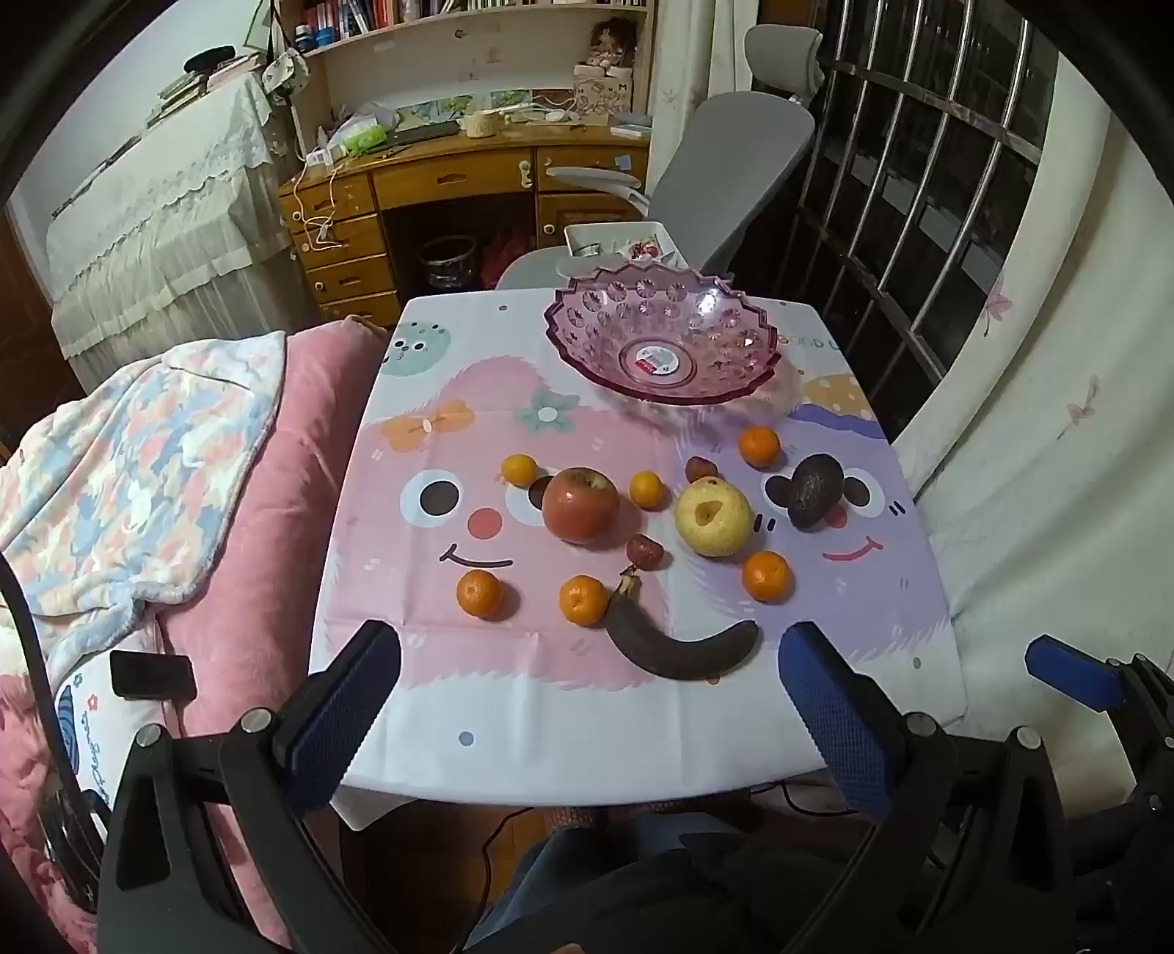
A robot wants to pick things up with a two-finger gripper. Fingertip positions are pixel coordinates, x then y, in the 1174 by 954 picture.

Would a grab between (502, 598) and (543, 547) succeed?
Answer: No

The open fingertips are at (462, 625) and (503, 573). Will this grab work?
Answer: Yes

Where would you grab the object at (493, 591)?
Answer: [[453, 615], [511, 581]]

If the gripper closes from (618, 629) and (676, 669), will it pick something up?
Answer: No

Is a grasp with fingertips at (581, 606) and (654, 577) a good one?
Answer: No

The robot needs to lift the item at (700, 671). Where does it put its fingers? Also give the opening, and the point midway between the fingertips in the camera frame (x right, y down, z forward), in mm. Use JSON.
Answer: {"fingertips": [[632, 681], [660, 618]], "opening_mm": 59, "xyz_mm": [51, 125, 357]}

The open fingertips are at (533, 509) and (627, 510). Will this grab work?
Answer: Yes

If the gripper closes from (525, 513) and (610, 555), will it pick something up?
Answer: No

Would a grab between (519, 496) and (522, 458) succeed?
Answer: Yes

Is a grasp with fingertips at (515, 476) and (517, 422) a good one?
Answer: No

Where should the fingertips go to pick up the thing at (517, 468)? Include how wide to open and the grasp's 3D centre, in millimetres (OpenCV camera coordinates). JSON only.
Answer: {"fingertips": [[515, 508], [522, 448]], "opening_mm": 71, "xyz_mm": [-65, -21, 442]}

